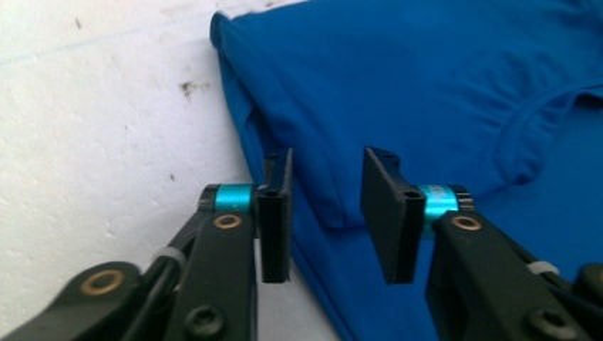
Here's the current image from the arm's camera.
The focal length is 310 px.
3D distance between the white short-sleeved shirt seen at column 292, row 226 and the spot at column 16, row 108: white short-sleeved shirt not found
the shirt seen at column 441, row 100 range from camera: 0.172 m
